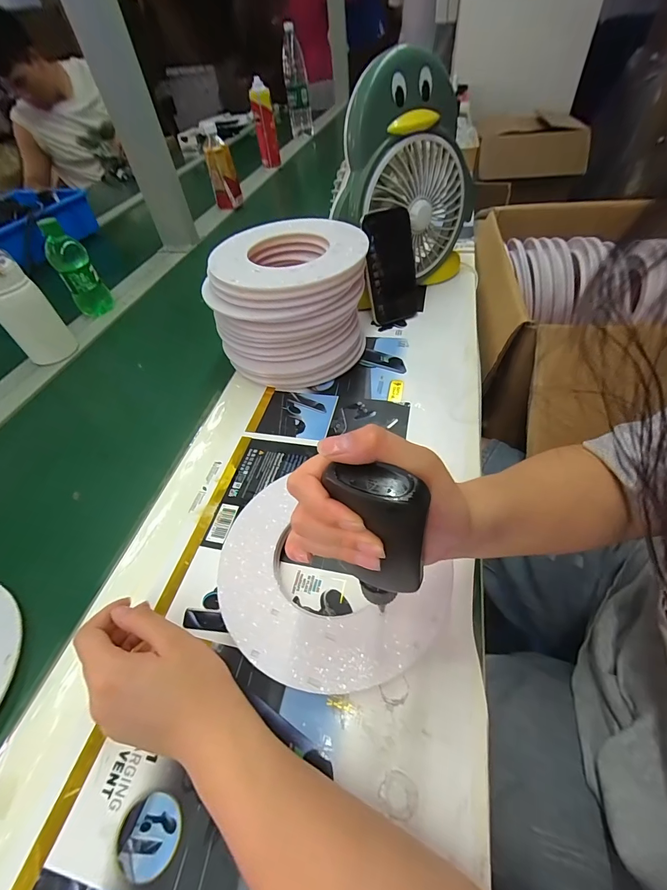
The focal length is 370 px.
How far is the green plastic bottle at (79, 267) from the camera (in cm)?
65.8
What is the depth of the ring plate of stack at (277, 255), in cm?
44.4
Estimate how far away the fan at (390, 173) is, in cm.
55.2
